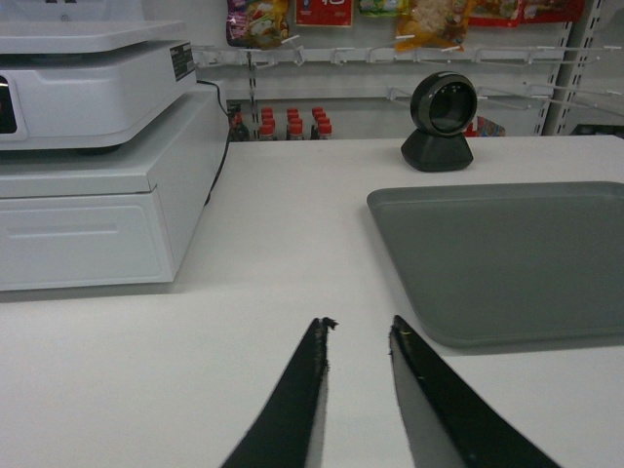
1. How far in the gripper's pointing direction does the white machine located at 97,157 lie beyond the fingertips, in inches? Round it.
about 9 in
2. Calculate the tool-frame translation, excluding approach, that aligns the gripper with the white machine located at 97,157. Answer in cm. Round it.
left: 18 cm, then down: 3 cm
